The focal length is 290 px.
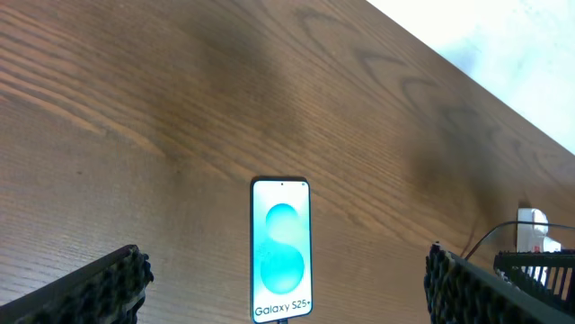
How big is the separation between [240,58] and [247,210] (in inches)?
7.21

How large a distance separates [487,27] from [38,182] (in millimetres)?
616

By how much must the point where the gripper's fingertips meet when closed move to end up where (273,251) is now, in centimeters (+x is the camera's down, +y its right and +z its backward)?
(6.8, -1.8, -23.7)

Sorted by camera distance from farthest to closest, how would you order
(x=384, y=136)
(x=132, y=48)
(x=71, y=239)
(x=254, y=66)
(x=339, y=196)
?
1. (x=384, y=136)
2. (x=339, y=196)
3. (x=254, y=66)
4. (x=132, y=48)
5. (x=71, y=239)

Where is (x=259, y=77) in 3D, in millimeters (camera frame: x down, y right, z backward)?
(-105, -38, -363)

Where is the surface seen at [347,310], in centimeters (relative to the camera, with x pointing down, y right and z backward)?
(18.9, 7.3, -37.2)

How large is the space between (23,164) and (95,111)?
0.238 ft

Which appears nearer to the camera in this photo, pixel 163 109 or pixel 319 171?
pixel 163 109

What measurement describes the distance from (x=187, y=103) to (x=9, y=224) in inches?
7.27

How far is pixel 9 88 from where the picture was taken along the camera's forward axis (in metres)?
0.253

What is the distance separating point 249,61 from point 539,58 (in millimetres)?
492

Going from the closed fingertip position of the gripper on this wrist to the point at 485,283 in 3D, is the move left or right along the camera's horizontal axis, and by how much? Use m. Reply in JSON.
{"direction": "right", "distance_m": 0.050}

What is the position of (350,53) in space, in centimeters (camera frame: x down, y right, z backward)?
(-16.3, 9.1, -43.7)

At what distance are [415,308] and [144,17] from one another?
514 millimetres

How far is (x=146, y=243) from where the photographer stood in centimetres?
28.2

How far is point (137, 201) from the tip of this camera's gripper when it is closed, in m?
0.240

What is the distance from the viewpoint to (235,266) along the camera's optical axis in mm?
317

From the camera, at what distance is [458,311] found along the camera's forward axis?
0.082m

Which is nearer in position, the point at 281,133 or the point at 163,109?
the point at 163,109

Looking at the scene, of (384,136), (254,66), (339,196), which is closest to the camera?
(254,66)

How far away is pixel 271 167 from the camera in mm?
353

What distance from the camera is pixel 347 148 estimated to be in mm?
408

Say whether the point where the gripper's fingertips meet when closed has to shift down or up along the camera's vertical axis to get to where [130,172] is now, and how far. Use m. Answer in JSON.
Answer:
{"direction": "up", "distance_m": 0.024}

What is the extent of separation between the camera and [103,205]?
0.271 m

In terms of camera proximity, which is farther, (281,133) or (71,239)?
(281,133)

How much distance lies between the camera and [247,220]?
33.1 centimetres

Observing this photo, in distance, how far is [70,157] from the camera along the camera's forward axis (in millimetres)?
265
